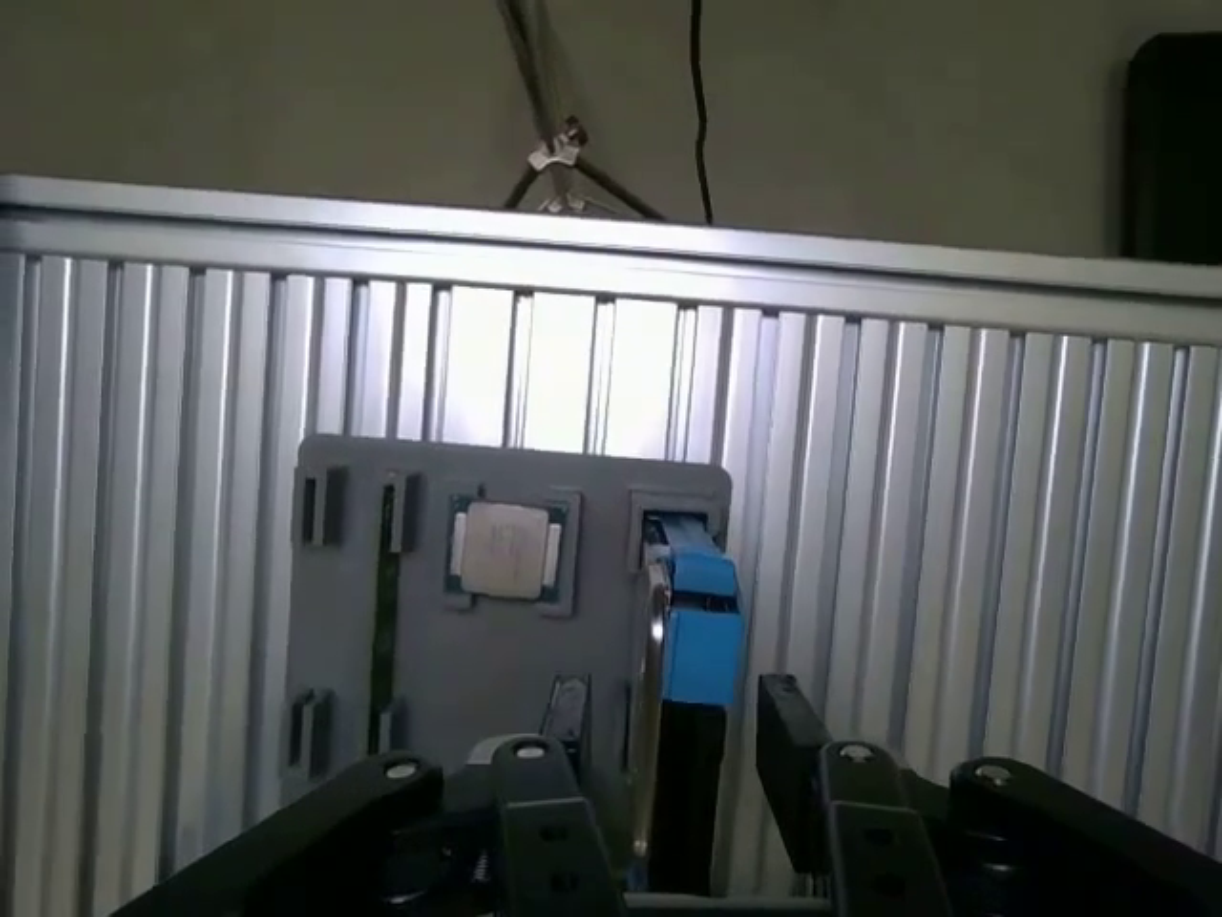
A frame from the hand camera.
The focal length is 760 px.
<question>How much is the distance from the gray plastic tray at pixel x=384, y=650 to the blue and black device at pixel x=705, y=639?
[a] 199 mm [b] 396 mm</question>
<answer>[a] 199 mm</answer>
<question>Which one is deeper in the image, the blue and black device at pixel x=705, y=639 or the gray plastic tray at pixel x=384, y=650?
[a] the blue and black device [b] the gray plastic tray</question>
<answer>[b] the gray plastic tray</answer>
